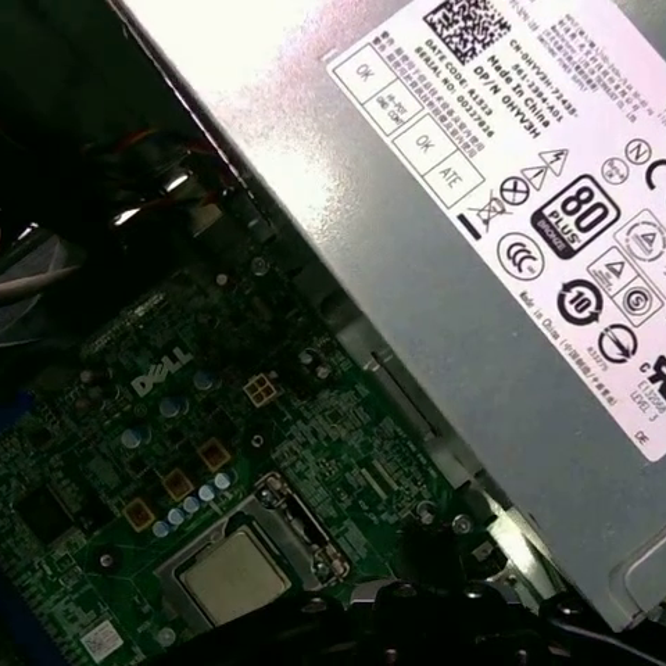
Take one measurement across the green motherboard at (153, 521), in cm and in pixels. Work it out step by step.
True size ≈ 15.7 cm
Edge pixels: (34, 611), (358, 368)
Size in pixels = √((358 - 34)² + (611 - 368)²) = 405 px
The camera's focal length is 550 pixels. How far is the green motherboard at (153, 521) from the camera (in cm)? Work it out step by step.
Distance from the camera = focal length × true size / size in pixels = 550 × 15.7 / 405 = 21.3 cm
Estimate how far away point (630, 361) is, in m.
0.081
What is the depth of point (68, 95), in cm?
13.3
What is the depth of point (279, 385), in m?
0.219
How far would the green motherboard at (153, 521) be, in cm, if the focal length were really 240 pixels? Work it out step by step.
Distance from the camera = focal length × true size / size in pixels = 240 × 15.7 / 405 = 9.3 cm
